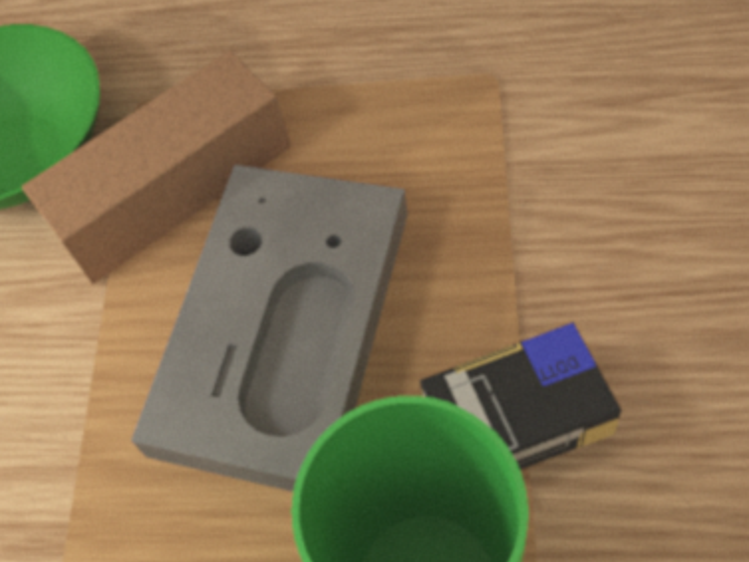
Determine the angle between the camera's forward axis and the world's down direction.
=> 29°.
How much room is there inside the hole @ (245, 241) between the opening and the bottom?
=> 0.026 m.
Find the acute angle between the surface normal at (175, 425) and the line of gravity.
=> 0°.
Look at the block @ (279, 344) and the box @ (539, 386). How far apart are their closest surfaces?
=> 0.037 m.
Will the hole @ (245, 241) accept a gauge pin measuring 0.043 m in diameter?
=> No.
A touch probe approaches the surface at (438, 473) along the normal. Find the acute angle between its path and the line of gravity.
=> 86°.
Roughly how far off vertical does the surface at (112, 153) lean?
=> 90°.
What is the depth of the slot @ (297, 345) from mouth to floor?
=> 0.018 m.
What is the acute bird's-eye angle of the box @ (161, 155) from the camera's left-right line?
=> 38°.
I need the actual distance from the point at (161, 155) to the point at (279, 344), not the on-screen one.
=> 0.136 m.
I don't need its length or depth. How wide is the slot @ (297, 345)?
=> 0.049 m.
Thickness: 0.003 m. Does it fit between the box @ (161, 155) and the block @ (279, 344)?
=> Yes.
